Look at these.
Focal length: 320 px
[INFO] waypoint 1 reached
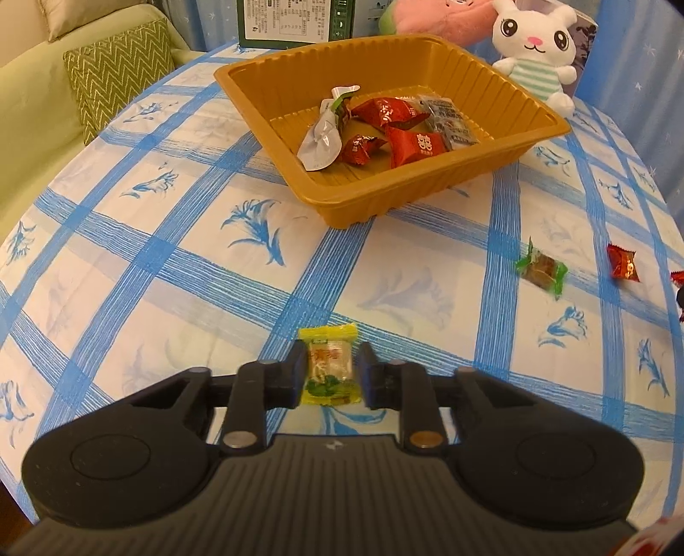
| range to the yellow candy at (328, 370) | 143 millimeters |
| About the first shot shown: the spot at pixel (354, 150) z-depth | 248 millimeters |
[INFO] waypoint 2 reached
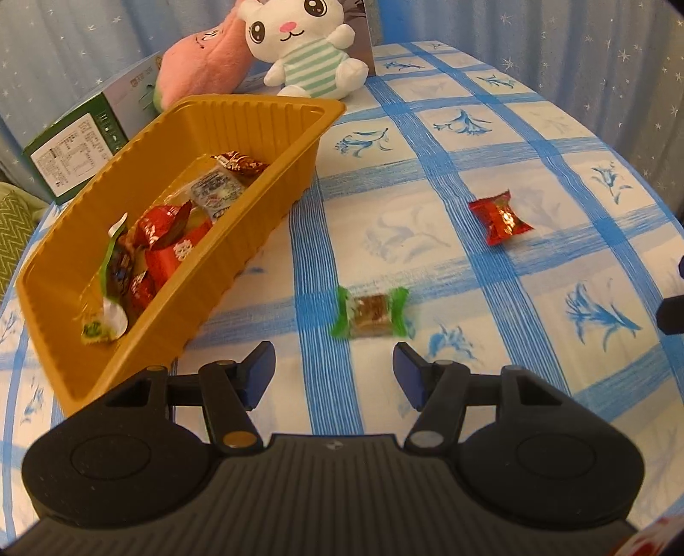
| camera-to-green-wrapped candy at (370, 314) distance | 175 millimeters |
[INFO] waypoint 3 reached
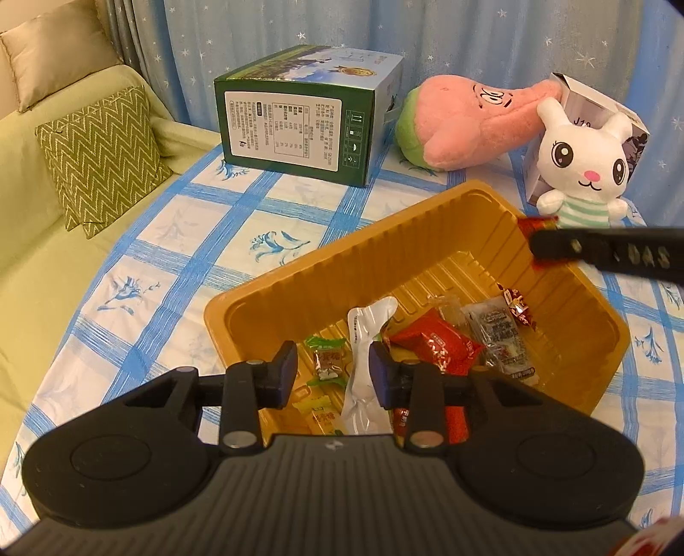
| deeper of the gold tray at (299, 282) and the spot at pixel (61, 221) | the spot at pixel (61, 221) |
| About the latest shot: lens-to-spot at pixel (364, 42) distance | 559 millimeters |
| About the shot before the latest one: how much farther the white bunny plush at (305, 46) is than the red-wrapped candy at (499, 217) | 102 millimeters |
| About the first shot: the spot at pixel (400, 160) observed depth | 232 millimeters |
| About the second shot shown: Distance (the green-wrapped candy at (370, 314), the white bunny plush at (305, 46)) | 307 millimeters |
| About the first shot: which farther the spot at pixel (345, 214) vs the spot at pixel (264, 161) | the spot at pixel (264, 161) |
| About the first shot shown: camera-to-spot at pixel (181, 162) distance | 261 millimeters |
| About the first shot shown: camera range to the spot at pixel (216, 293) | 191 millimeters |
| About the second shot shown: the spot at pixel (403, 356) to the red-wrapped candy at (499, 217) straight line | 132 millimeters |
